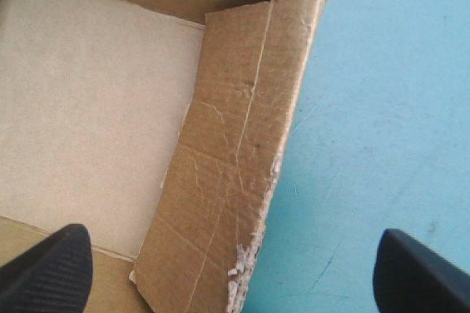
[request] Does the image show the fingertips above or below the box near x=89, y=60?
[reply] below
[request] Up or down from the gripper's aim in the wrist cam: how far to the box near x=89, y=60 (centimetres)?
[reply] up: 2.8
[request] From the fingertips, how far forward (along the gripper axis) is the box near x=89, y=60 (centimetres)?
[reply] 19.0
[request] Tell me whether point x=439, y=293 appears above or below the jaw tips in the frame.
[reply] below
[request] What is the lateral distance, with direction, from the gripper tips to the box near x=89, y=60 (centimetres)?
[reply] left: 10.0
